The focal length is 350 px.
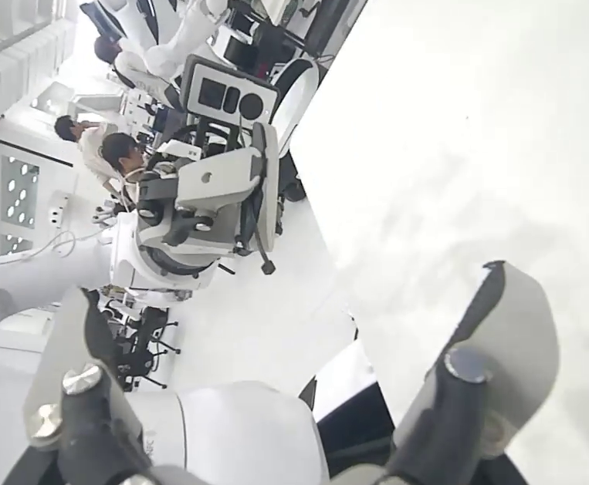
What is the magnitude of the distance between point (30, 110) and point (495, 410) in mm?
5751

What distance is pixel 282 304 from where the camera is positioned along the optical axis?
1.991 meters

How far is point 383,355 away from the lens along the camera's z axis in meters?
0.307

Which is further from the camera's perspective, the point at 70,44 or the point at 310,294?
the point at 70,44

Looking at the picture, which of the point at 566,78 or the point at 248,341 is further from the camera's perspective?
the point at 248,341

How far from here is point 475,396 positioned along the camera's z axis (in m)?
0.069

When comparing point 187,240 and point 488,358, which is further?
point 187,240

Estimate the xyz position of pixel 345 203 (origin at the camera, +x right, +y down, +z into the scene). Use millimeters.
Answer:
(64, -46, 436)

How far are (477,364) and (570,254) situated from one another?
0.568 ft

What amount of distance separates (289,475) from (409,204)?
35.5 cm

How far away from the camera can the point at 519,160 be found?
242 millimetres

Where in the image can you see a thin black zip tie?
(268, 267)

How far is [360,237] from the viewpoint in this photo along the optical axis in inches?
15.34

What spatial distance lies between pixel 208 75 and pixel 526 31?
0.772ft

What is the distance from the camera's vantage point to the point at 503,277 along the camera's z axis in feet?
0.299

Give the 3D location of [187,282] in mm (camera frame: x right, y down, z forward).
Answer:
(-93, 36, 300)

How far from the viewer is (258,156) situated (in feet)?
0.501

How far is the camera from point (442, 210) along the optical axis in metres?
0.292
